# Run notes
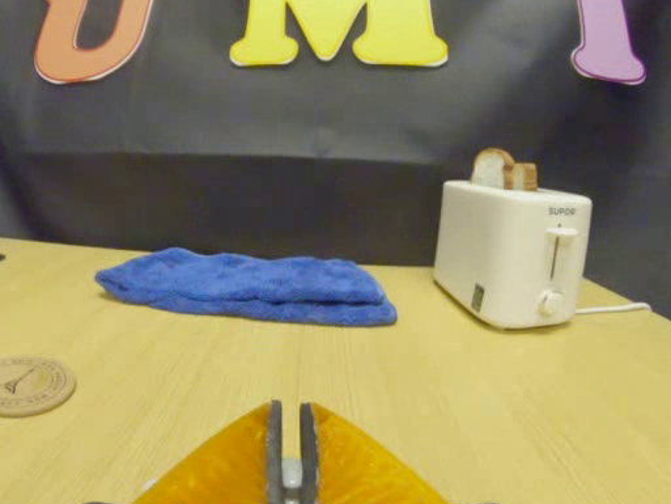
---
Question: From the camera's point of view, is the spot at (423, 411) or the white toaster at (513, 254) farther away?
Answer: The white toaster at (513, 254) is deeper.

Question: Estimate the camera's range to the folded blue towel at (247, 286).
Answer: Depth: 47.8cm.

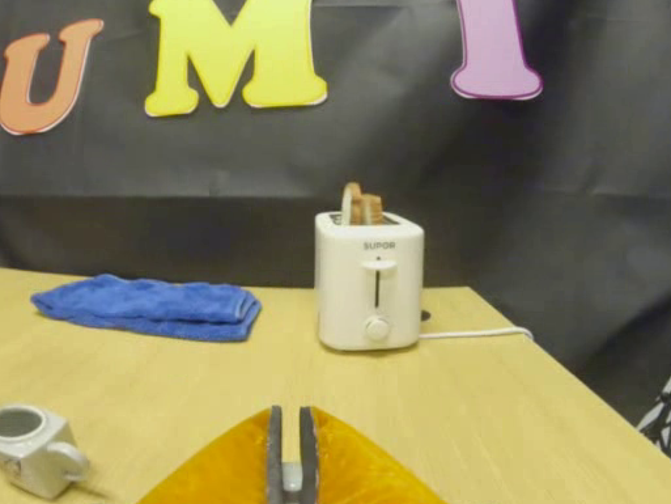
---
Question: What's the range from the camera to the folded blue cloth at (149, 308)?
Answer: I'd estimate 54.9cm.

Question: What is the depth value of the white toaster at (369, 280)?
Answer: It's about 46.4cm away.

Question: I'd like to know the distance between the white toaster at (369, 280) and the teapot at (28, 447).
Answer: They're about 37.9cm apart.

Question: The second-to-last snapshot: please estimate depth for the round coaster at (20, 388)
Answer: It's about 22.4cm away.

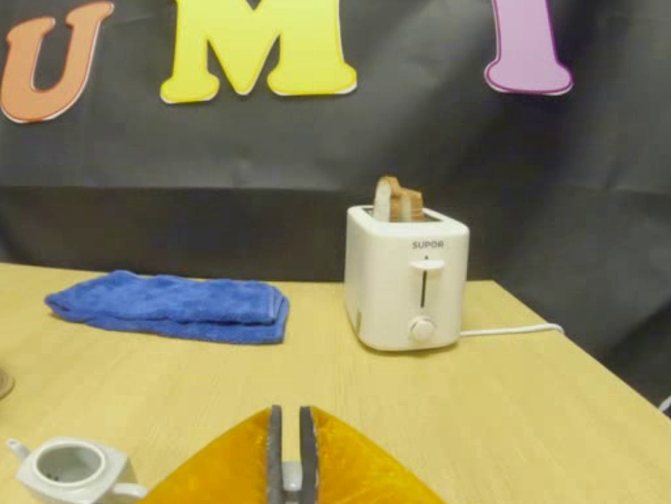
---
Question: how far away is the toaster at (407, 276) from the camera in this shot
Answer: 44.7cm from the camera.

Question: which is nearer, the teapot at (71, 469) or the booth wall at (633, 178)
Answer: The teapot, by the look of it.

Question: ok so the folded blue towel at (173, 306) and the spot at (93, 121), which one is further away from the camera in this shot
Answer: Looks like the spot at (93, 121).

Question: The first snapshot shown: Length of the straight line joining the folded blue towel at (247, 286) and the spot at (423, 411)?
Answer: Best guess: 27.5cm.

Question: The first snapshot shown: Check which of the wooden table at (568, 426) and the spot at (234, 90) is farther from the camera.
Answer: The spot at (234, 90) is the more distant one.

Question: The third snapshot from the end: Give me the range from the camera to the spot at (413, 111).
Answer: Around 58.5cm.

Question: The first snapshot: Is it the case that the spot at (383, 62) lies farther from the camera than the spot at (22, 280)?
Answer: yep

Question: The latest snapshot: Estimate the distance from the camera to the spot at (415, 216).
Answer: The camera is 51.7cm from the spot at (415, 216).

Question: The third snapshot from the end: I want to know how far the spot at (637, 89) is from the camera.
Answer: Its depth is about 51.1cm.

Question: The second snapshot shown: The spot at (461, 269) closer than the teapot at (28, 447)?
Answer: nope

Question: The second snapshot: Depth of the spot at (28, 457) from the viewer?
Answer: The depth is 16.7cm.

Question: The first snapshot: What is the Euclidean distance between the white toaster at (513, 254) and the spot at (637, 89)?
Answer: The distance is about 46.2cm.

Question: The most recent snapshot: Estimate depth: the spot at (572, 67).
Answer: 53.5cm or so.

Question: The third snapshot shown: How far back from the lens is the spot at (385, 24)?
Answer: Somewhere near 57.7cm.

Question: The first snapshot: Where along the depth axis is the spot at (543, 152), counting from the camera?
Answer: Roughly 57.9cm from the viewpoint.

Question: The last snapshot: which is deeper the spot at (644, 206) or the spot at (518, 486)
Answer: the spot at (644, 206)

